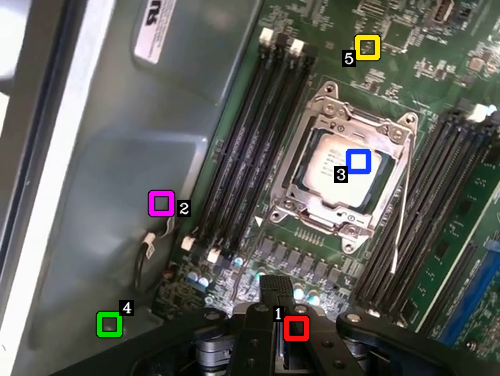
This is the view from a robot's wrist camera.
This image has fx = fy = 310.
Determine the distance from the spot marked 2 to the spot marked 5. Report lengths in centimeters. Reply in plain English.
I get 17 centimetres.
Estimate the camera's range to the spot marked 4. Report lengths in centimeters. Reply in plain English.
Approximately 18 centimetres.
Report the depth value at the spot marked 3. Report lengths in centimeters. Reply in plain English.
It's roughly 20 centimetres from the lens.
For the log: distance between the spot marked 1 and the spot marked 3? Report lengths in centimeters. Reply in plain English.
About 13 centimetres.
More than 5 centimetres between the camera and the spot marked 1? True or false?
True
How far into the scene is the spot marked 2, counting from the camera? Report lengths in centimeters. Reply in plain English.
19 centimetres or so.
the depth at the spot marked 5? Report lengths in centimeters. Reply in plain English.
Roughly 20 centimetres.
